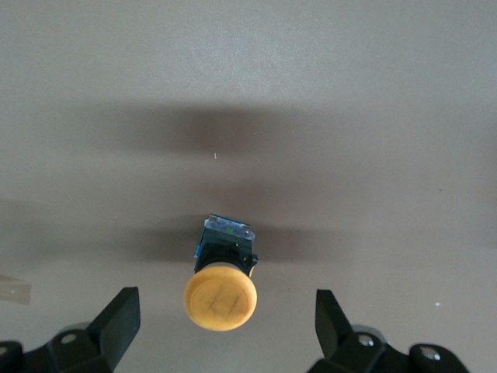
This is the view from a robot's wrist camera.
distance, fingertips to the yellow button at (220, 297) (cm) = 1
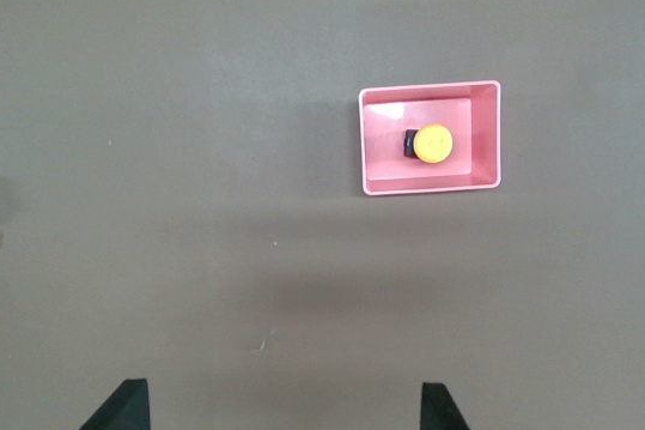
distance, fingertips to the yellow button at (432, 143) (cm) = 36
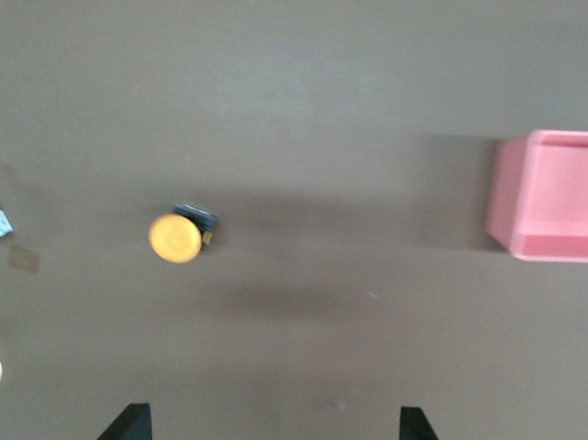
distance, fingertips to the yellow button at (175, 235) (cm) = 22
